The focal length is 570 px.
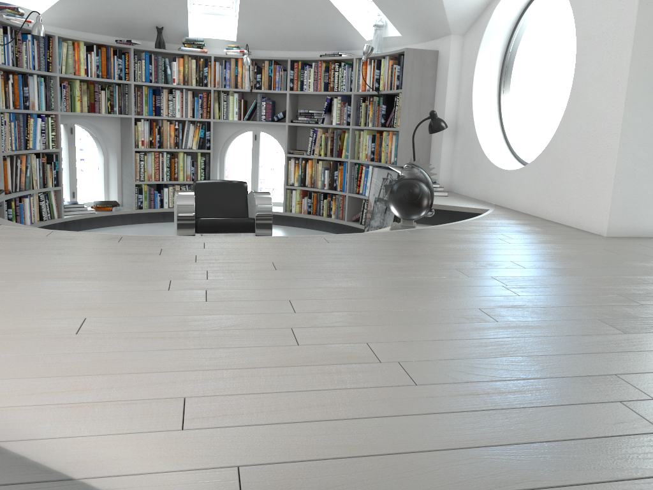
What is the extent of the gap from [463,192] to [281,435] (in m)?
4.51

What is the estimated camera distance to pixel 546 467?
1014 mm

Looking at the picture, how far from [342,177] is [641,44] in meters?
3.81

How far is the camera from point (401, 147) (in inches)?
224

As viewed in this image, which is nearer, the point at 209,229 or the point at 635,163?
the point at 635,163

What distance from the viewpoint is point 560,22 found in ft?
92.8

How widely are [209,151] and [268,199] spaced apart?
233 centimetres

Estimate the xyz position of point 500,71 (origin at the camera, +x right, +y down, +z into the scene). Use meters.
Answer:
(1.59, -1.43, 5.17)

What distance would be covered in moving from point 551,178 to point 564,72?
91.4 ft

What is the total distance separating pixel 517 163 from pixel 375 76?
201cm

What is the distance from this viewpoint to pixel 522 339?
1639 millimetres

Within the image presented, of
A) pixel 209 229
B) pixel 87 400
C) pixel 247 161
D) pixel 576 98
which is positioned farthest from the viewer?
pixel 247 161

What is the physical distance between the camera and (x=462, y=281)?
88.6 inches

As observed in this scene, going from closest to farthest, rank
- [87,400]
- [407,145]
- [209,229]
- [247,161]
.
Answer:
1. [87,400]
2. [209,229]
3. [407,145]
4. [247,161]

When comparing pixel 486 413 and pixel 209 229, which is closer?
pixel 486 413

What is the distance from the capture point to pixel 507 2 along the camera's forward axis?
4.71 meters

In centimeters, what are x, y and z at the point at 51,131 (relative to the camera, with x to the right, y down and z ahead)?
(-279, -99, 575)

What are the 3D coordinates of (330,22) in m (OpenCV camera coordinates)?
(0.04, -2.33, 6.43)

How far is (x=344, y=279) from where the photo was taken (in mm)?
2185

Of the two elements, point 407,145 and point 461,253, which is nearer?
point 461,253

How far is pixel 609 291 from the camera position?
2206mm

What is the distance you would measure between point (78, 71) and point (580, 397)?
6.06 metres

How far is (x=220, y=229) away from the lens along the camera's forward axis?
16.0 feet
